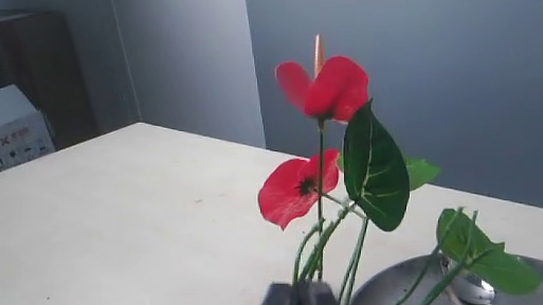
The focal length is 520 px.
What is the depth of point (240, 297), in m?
0.53
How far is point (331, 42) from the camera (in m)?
1.01
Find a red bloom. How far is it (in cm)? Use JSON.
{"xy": [288, 194], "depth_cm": 38.4}
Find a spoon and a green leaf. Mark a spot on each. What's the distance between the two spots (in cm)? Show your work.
Spoon: pixel (476, 292), depth ~ 48.4 cm
Green leaf: pixel (375, 171), depth ~ 32.5 cm
Gap in the image plane ~ 16.0 cm
Depth gap = 48.4 - 32.5 = 15.9 cm
Straight-line distance = sqrt(gap in the image plane**2 + depth gap**2) = sqrt(16.0**2 + 15.9**2) = 22.6 cm
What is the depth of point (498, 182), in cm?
94.3
